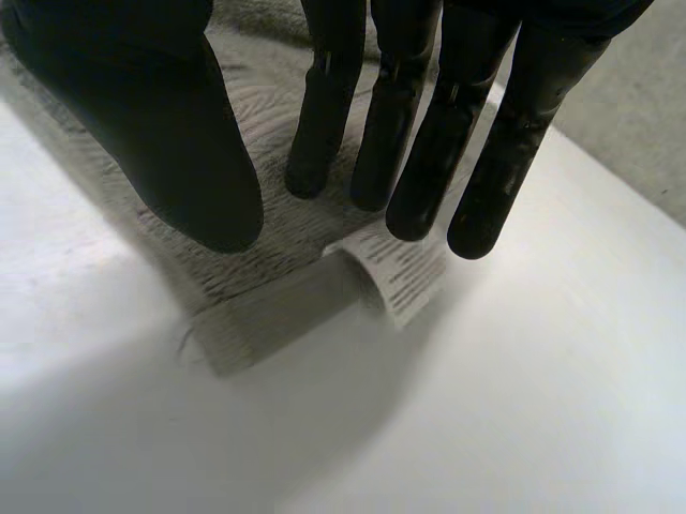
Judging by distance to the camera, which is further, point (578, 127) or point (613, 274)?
point (578, 127)

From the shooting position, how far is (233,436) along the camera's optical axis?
104 mm

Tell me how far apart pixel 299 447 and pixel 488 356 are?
0.087 m

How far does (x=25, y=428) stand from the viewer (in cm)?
8.8

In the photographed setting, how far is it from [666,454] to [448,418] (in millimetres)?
116

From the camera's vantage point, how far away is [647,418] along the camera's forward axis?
18.7 cm

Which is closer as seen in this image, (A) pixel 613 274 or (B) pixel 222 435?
(B) pixel 222 435

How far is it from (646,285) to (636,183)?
0.868 ft

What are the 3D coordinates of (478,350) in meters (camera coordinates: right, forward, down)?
(0.054, 0.162, 0.038)

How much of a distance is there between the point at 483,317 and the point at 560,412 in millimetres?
45

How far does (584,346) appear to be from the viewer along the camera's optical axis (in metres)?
0.201

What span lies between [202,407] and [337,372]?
0.041 metres

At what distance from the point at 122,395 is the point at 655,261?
0.397 metres

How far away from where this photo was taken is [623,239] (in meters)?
0.345

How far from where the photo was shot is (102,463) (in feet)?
0.295

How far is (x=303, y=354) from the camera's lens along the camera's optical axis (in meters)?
0.126

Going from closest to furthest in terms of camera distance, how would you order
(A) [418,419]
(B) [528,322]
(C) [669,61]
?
(A) [418,419] → (B) [528,322] → (C) [669,61]

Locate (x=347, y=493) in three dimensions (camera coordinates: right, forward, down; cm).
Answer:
(0.2, 10.7, 6.1)

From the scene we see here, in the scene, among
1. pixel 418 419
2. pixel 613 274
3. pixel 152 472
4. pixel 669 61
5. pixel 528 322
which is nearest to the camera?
pixel 152 472

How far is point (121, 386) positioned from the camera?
100 mm

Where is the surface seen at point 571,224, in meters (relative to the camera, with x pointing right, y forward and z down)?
(0.171, 0.308, -0.021)

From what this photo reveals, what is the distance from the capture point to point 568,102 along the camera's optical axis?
514 mm

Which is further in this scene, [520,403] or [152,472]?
[520,403]
